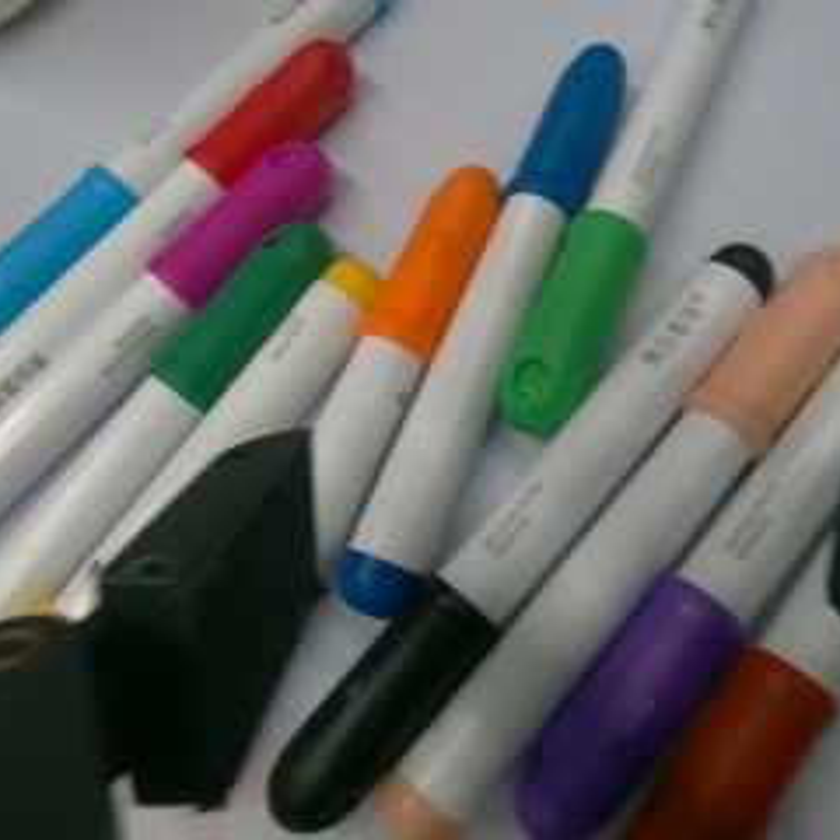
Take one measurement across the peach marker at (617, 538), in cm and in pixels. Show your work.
True span ≈ 1.3 cm
Edge pixels: (596, 521), (656, 569)
Span in pixels = sqrt((656 - 596)^2 + (569 - 521)^2) = 77 px
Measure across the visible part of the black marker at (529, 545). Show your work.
True span ≈ 1.3 cm
Edge pixels: (492, 514), (551, 563)
Span in pixels = sqrt((551 - 492)^2 + (563 - 514)^2) = 77 px
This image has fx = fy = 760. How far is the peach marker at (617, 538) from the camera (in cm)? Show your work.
Distance from the camera = focal length * true span / span in pixels = 760 * 1.3 / 77 = 12.8 cm
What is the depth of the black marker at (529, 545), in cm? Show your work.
Distance from the camera = focal length * true span / span in pixels = 760 * 1.3 / 77 = 12.8 cm
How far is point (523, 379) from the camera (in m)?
0.146
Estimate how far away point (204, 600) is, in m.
0.065
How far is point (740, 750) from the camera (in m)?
0.118
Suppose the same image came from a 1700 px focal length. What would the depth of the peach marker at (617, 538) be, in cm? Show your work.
Distance from the camera = focal length * true span / span in pixels = 1700 * 1.3 / 77 = 28.7 cm
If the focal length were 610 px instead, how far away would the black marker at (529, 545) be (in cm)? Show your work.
Distance from the camera = focal length * true span / span in pixels = 610 * 1.3 / 77 = 10.3 cm
